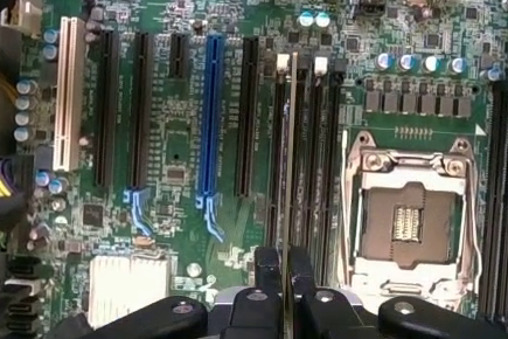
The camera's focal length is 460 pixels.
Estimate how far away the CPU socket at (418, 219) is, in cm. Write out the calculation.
Real size ≈ 6.8 cm
Edges: (356, 221), (474, 219)
Size in pixels = √((474 - 356)² + (221 - 219)²) = 118 px
Distance from the camera = focal length × real size / size in pixels = 460 × 6.8 / 118 = 26.5 cm
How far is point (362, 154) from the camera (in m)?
0.26
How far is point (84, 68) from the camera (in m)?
0.27
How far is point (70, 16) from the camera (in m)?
0.27
